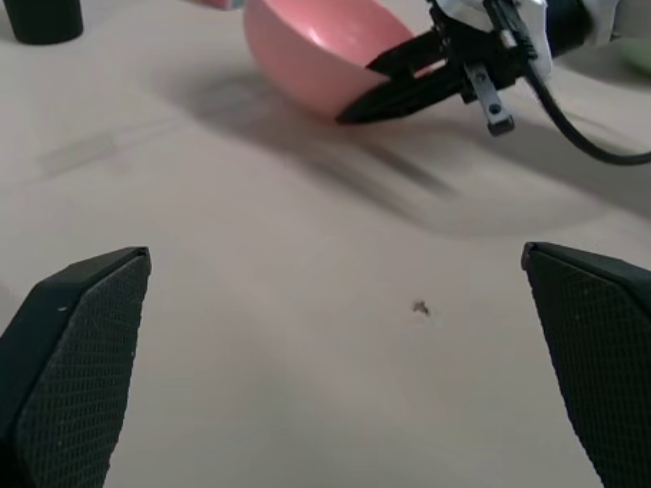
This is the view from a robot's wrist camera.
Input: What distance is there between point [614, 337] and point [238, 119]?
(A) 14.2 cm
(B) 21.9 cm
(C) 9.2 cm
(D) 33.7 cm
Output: D
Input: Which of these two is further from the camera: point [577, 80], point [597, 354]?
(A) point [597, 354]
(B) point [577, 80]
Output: B
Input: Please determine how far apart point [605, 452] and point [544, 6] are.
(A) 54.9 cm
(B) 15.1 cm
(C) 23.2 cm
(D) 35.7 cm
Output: C
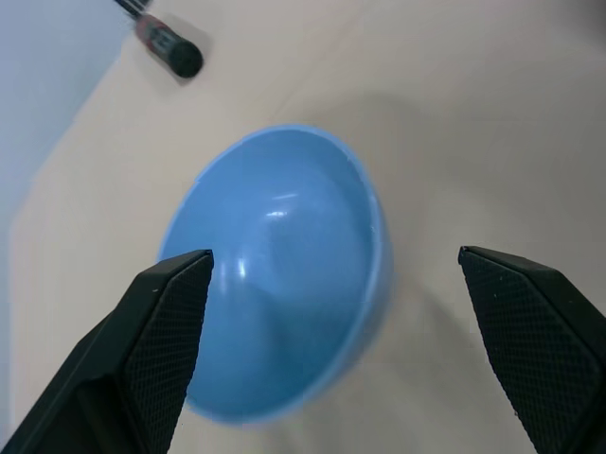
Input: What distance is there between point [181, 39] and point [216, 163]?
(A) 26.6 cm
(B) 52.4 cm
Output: A
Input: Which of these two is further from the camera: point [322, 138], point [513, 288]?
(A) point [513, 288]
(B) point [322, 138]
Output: B
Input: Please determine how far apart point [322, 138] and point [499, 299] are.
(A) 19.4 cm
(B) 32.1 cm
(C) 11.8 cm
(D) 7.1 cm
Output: C
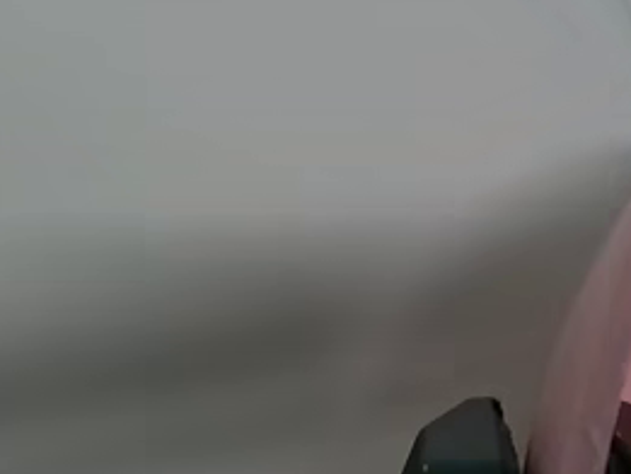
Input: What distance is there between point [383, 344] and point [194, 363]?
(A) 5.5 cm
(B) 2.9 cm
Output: B
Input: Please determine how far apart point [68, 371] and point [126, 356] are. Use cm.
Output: 0.7 cm
